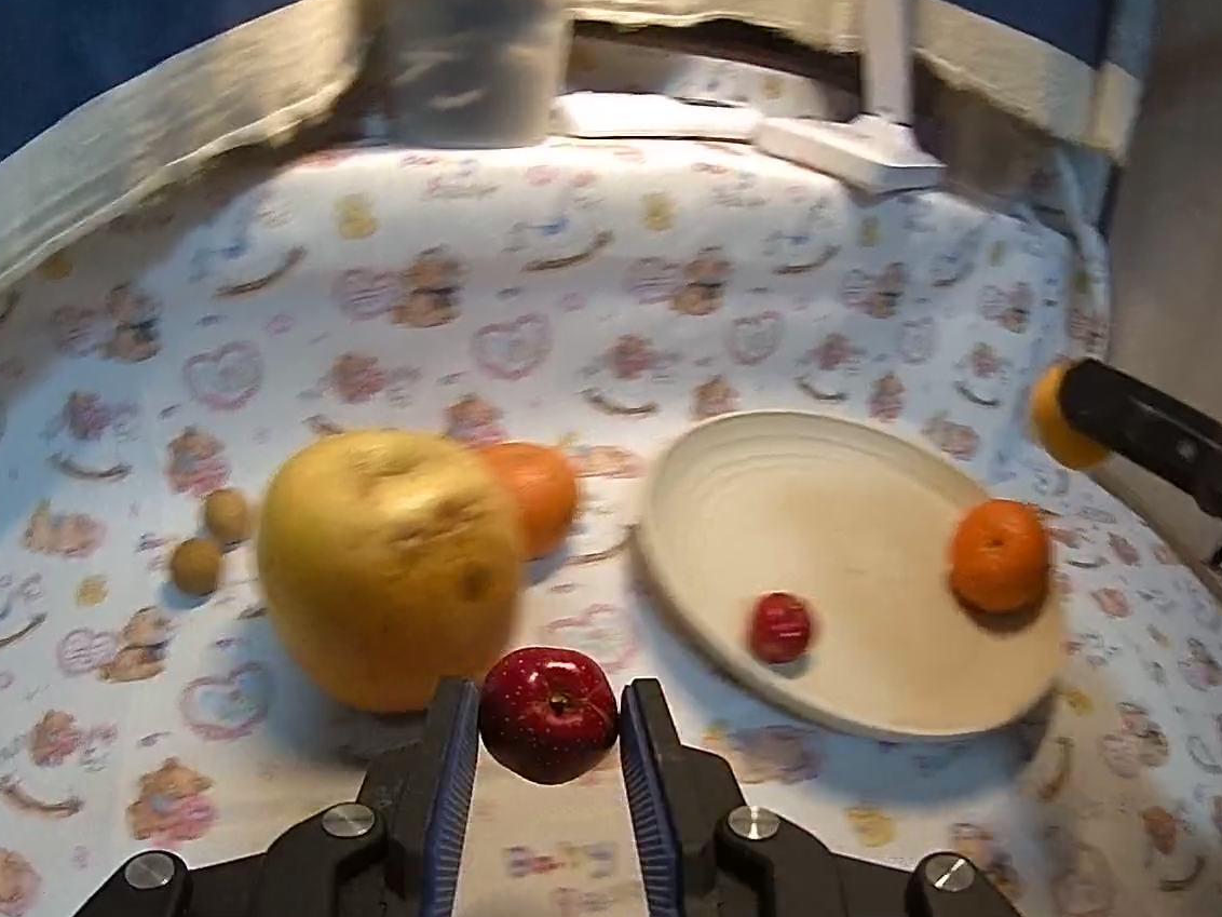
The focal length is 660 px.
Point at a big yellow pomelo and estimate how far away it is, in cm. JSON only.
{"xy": [389, 566], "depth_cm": 16.9}
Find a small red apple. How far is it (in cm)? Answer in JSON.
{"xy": [551, 714], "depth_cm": 11.5}
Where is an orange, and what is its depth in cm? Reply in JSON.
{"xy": [999, 555], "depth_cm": 22.8}
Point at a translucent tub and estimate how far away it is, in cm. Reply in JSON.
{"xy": [475, 31], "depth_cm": 21.5}
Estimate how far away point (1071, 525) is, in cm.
33.2
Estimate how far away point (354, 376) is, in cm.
28.2
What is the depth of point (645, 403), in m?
0.34
